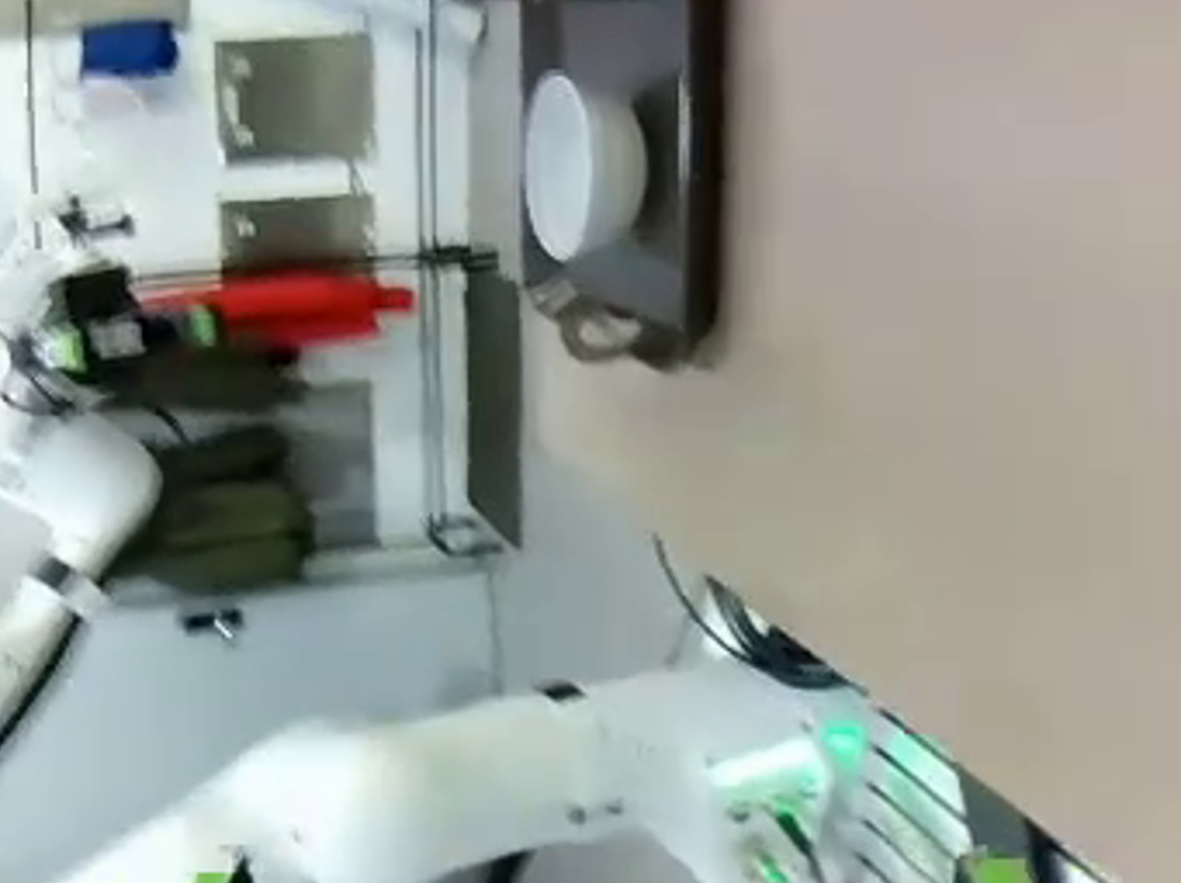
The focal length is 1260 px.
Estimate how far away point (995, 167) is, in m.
0.445
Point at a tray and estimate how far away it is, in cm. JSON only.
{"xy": [635, 296], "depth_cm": 73.7}
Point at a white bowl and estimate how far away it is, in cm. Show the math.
Pixel: (583, 147)
Edge pixels: (585, 91), (585, 247)
Size in the image = 247 − 91 = 156 px
Physical size ≈ 8.9 cm
Depth = focal length × physical size ÷ size in the image = 1260 × 8.9 ÷ 156 = 71.9 cm
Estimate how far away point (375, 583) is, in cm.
428.5
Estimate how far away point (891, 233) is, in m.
0.515
